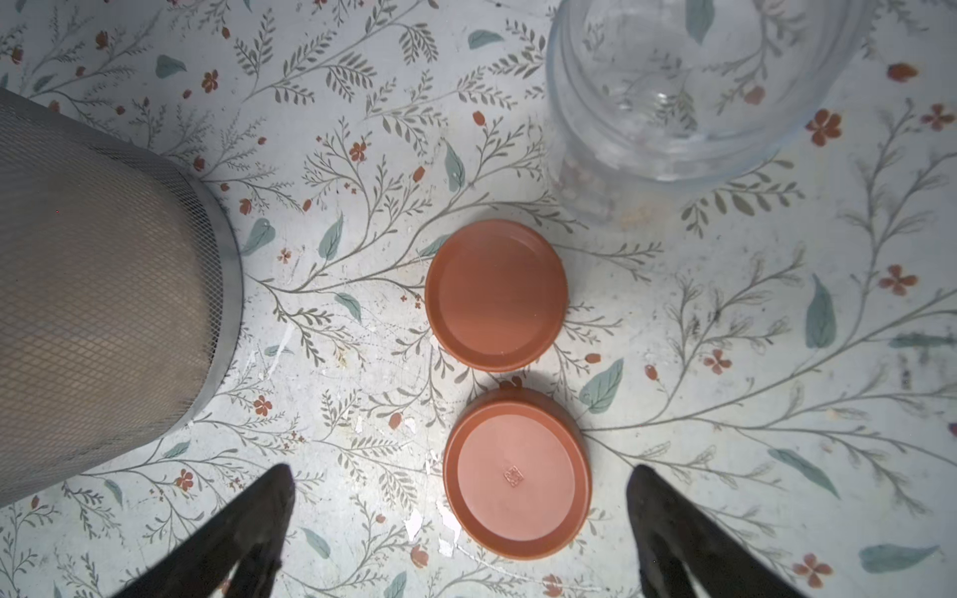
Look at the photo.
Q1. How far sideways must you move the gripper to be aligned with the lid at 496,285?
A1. 1.7 centimetres right

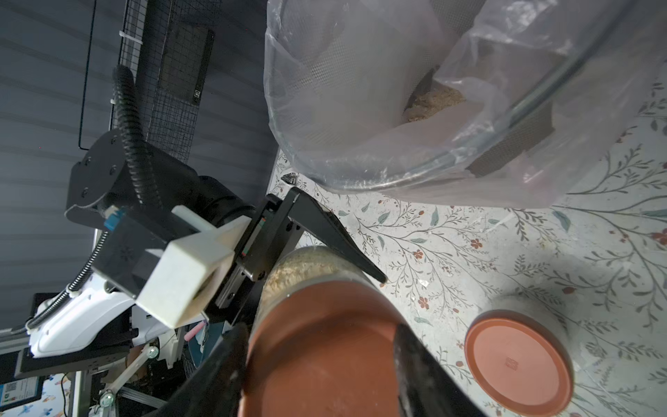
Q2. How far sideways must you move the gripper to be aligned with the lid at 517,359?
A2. 18.4 centimetres right

